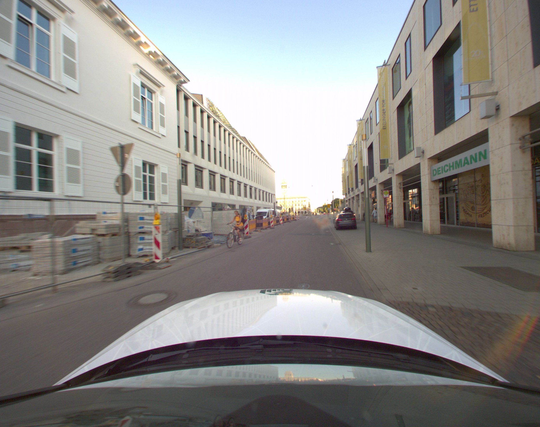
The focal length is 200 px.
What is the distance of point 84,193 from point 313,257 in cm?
1145

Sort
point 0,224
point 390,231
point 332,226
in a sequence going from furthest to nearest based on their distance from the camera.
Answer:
point 332,226, point 390,231, point 0,224

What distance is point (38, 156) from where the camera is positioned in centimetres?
861

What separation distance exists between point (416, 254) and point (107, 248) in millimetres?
10525

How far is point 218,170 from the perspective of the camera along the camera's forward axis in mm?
24313

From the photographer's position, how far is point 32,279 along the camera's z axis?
518 cm

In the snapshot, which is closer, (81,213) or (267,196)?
(81,213)

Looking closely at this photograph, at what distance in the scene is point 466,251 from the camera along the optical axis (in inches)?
265

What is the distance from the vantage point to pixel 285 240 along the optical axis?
11639 mm

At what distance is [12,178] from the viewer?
7.66 meters

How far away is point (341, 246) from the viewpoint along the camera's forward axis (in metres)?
9.26

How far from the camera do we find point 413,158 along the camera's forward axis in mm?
13177

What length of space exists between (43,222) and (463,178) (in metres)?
23.0

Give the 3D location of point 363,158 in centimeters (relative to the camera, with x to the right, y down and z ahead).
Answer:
(349, -205, 784)

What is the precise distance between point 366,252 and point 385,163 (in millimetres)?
12139

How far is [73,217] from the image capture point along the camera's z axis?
9.50 metres

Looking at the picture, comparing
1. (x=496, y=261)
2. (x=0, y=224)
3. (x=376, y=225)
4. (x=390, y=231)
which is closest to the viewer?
(x=496, y=261)

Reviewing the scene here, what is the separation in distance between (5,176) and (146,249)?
574 cm

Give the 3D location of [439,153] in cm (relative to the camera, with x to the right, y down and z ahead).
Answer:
(861, -300, 1049)

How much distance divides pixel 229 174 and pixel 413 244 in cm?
2316

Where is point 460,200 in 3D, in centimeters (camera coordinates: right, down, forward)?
(1270, -82, 1373)

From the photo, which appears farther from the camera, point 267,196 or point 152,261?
point 267,196

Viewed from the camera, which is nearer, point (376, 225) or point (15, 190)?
point (15, 190)
